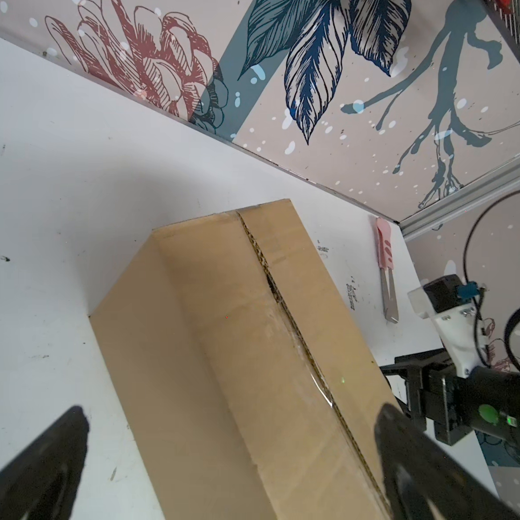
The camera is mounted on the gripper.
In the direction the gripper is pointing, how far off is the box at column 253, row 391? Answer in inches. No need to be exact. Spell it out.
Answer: two inches
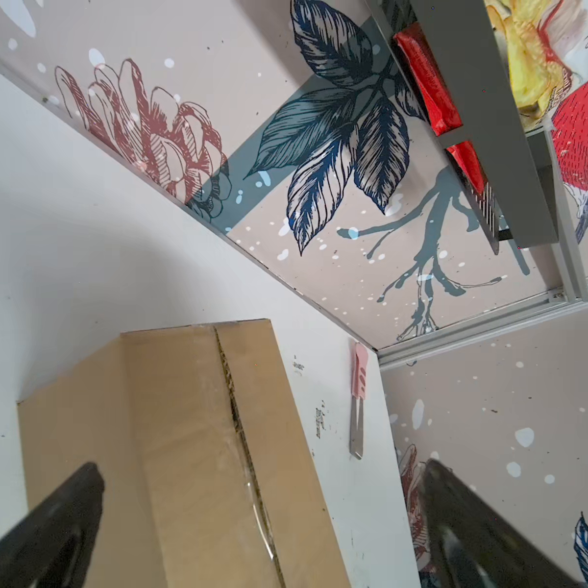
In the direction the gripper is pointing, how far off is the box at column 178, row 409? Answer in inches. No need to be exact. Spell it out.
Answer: three inches
